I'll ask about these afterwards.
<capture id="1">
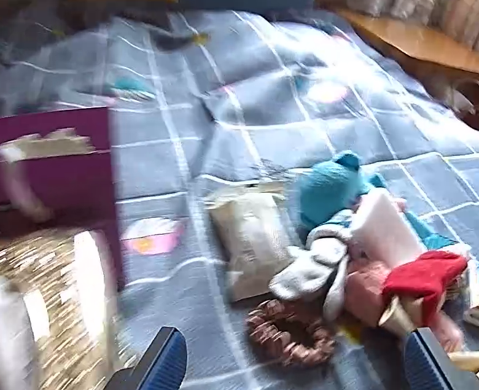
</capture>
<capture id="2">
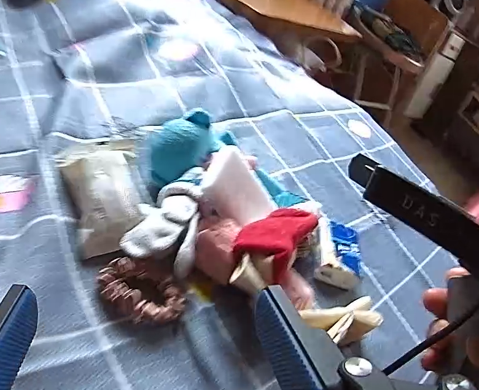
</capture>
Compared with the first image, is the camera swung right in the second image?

yes

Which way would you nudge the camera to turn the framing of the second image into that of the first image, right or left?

left

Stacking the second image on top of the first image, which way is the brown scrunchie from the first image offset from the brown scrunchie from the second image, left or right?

right

